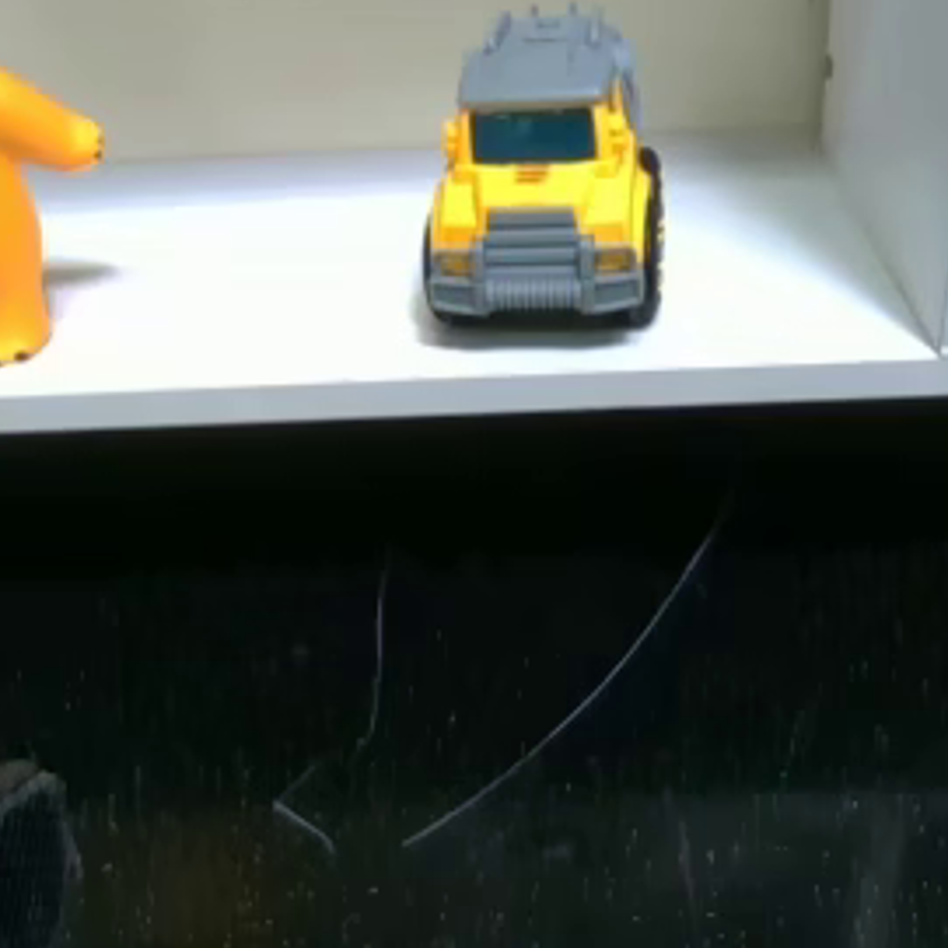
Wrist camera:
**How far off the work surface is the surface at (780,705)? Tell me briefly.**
It's 0.0 cm up.

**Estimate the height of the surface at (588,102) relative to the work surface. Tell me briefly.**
It's 15.7 cm up.

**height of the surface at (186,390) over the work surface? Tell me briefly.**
Its height is 9.5 cm.

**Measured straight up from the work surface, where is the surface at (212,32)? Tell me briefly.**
Its height is 14.9 cm.

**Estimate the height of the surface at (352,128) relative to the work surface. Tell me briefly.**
Its height is 11.0 cm.

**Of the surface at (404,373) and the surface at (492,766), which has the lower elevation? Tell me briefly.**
The surface at (492,766) is lower.

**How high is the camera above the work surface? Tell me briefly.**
The camera is at 23.1 cm.

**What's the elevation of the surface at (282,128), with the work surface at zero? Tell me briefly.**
Its height is 11.1 cm.

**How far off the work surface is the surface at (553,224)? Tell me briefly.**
It's 13.3 cm up.

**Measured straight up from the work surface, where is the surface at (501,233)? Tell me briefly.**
It's 13.1 cm up.

